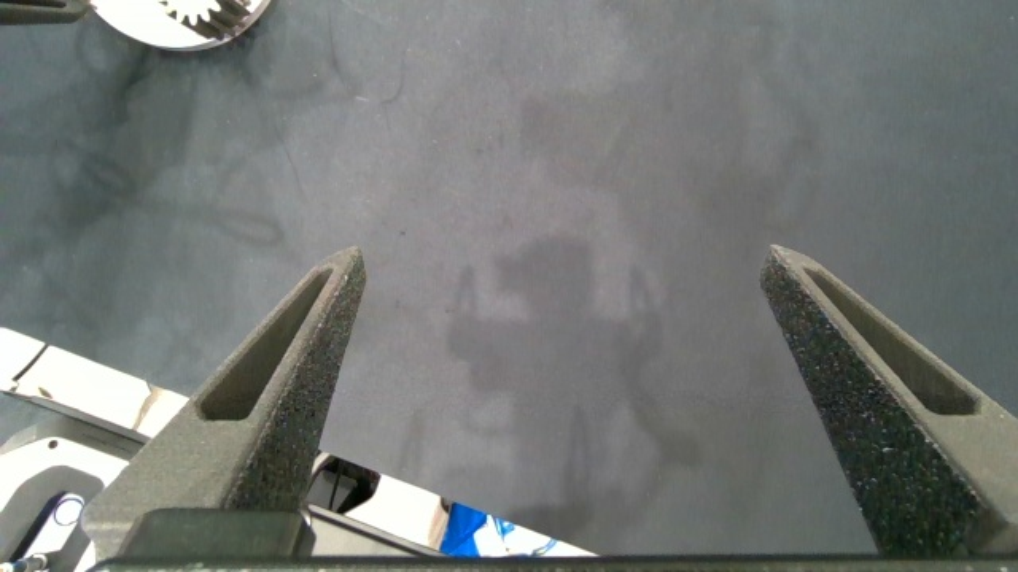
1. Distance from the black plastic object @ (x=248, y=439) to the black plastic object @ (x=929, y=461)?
9.6 cm
